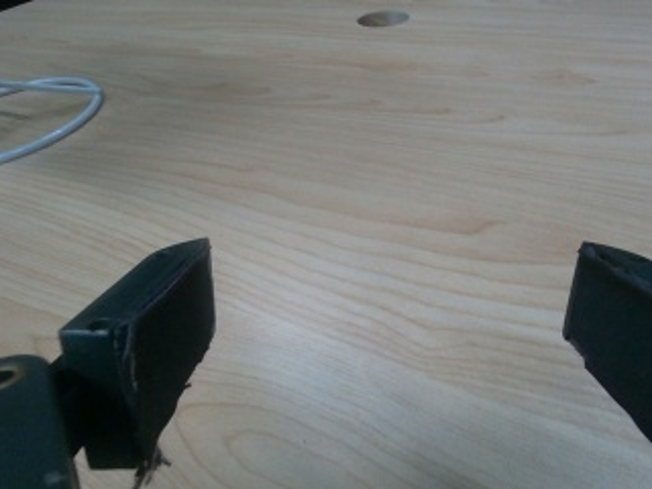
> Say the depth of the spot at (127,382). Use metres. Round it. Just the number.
0.06
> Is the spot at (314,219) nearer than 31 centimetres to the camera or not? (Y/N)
Y
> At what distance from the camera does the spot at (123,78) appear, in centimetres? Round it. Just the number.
38
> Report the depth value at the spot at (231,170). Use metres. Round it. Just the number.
0.26
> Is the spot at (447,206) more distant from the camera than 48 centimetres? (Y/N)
N
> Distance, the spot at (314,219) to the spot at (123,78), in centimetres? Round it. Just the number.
27
